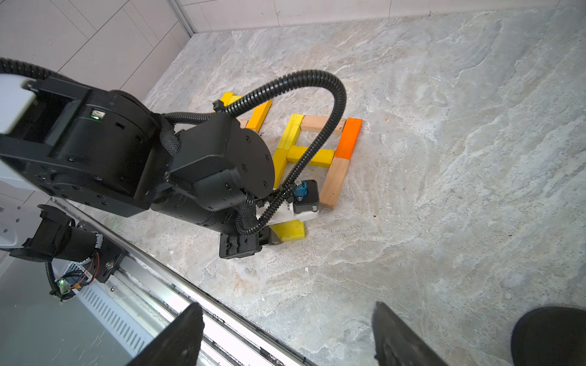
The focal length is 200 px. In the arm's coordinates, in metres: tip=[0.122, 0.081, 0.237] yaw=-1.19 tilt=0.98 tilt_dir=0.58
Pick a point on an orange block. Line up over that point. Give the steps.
Orange block: pixel (345, 150)
Where the gripper would land: (330, 311)
Offset right in the picture ≈ 0.052 m
Offset up in the picture ≈ 0.245 m
Picture right, in the arm's axes = (cos(yaw), sin(yaw)) = (cos(-1.19), sin(-1.19)) = (0.372, -0.928)
Picture up, in the arm's axes = (-sin(yaw), cos(yaw)) = (0.928, 0.372)
Move = offset right × picture right + offset up × picture up = 0.052 × (0.372, -0.928) + 0.245 × (0.928, 0.372) = (0.247, 0.043) m
Target = tip + move = (0.122, 0.081) + (0.247, 0.043) = (0.369, 0.124) m
Length of the move = √(0.247² + 0.043²) = 0.251 m
Lined up before moving (within 0.02 m)? 0.251 ≥ 0.02, so no
